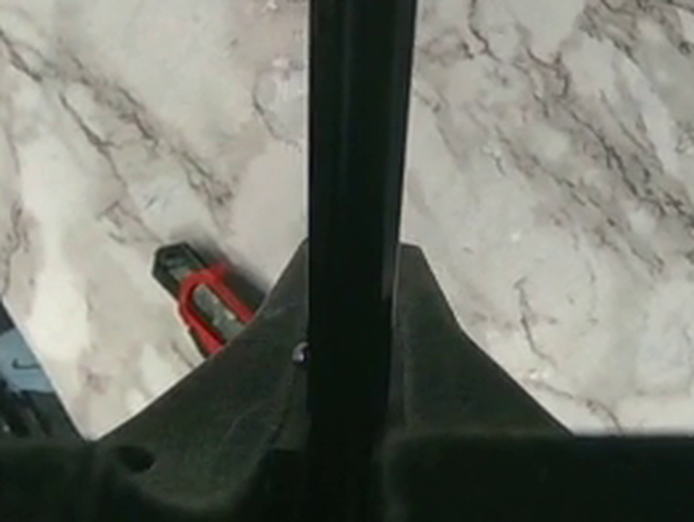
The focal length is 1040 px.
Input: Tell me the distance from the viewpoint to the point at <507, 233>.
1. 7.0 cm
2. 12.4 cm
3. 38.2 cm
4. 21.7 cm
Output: 3. 38.2 cm
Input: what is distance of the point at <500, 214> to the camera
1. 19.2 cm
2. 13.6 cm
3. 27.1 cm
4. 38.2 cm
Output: 4. 38.2 cm
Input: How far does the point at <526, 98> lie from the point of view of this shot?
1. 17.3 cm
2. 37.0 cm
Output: 2. 37.0 cm
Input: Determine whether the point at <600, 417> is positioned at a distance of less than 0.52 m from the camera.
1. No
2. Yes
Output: 2. Yes
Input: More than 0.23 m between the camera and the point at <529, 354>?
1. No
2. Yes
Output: 2. Yes
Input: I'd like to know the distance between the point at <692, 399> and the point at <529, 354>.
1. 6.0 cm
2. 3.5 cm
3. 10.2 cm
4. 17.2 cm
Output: 1. 6.0 cm
